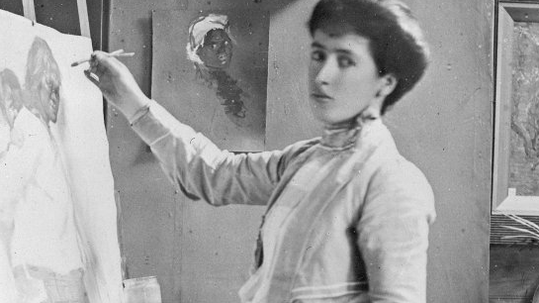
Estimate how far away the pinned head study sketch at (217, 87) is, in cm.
173.4
